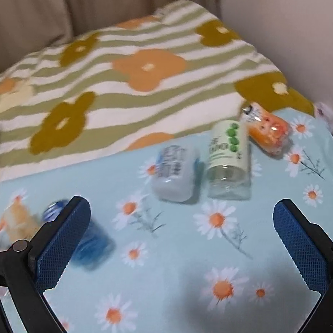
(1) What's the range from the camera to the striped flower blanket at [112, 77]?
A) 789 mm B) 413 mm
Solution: A
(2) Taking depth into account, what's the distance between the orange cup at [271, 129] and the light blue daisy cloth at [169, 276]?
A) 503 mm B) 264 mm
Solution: B
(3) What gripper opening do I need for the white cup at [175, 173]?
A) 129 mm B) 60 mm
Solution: B
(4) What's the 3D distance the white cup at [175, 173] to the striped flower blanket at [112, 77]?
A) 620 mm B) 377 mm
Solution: A
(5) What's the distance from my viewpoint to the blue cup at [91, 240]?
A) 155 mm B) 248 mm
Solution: B
